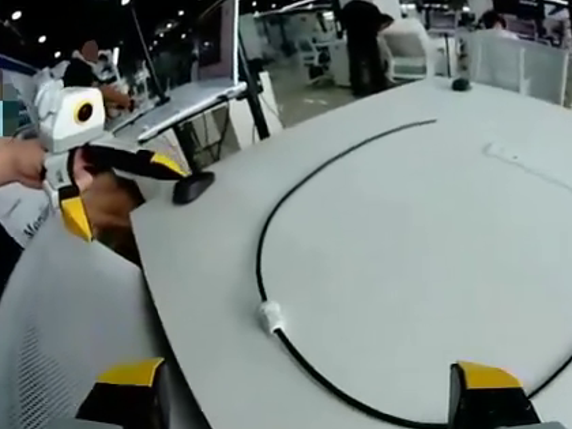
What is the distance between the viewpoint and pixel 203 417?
20.5 centimetres

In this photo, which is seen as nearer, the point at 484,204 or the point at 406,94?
the point at 484,204

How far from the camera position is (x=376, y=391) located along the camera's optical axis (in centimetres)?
18.5

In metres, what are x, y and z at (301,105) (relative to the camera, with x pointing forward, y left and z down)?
(3.597, -0.194, -1.431)

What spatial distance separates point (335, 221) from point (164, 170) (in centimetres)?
22.3

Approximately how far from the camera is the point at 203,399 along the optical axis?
210 millimetres

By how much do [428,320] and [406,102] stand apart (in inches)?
26.78

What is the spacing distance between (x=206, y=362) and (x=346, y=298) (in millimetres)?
150

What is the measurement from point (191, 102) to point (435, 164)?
0.528 metres

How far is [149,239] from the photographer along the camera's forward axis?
1.478 feet

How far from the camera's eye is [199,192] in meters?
0.526

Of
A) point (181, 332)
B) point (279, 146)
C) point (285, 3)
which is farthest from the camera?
point (285, 3)

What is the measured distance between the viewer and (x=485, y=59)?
0.862 meters

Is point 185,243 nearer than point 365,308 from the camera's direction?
No

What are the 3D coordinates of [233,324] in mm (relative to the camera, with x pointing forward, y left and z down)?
(274, 54, 111)

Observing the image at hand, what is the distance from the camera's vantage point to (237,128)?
6.635 ft

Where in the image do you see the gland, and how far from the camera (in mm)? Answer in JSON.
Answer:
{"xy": [271, 318], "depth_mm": 262}

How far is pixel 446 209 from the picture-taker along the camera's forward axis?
33.7 centimetres
